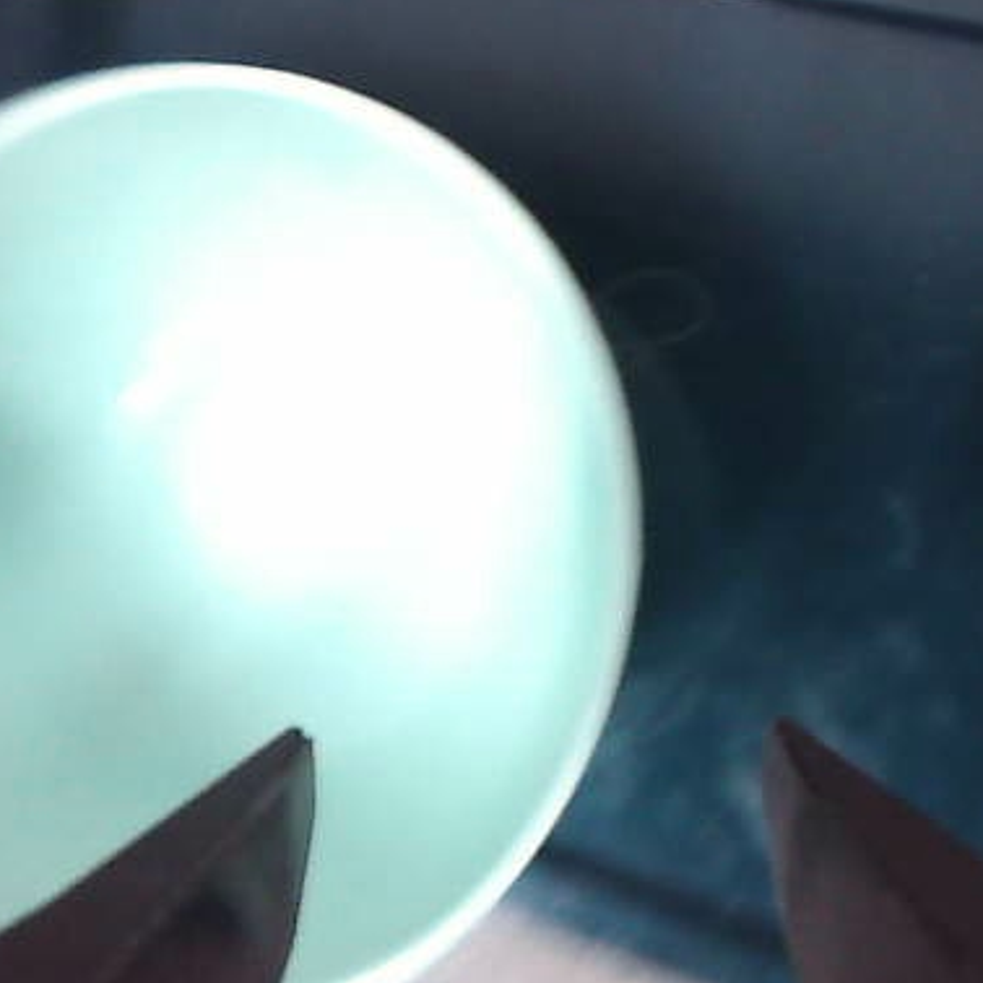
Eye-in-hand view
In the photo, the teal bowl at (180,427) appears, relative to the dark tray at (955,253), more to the left.
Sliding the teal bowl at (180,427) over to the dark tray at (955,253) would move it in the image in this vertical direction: up.
